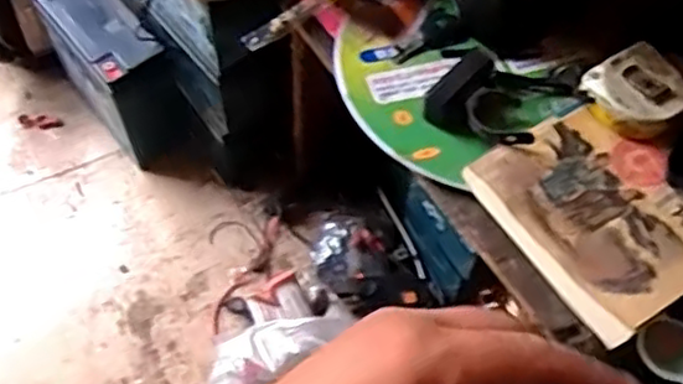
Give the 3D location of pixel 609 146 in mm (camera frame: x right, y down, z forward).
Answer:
(195, -35, 577)

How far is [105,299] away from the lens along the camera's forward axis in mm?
835

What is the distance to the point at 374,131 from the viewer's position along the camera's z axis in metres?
0.610

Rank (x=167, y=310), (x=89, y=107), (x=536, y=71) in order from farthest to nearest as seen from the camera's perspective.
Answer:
(x=89, y=107)
(x=167, y=310)
(x=536, y=71)

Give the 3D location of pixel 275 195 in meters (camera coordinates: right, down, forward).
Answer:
(-0.077, 0.002, 0.887)

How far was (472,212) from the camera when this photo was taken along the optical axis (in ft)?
1.885

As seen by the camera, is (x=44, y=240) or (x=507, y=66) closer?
(x=507, y=66)

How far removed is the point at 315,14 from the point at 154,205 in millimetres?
353

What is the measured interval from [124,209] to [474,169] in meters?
0.478

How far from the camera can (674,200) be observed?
0.559 metres

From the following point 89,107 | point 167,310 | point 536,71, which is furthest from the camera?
point 89,107

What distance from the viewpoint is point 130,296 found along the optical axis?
0.836 m

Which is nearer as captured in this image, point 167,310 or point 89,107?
point 167,310

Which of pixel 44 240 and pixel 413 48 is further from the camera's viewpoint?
pixel 44 240

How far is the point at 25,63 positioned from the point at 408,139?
0.619m

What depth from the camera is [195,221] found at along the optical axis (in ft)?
2.903

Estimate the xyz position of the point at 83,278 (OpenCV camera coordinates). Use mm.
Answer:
(-286, 93, 853)

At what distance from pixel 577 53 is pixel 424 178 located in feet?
0.640

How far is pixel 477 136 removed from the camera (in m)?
0.584

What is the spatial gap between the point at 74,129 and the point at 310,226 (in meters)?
0.327

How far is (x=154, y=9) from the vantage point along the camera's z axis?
0.743m

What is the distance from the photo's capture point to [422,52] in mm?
639

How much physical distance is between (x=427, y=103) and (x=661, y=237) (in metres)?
0.188
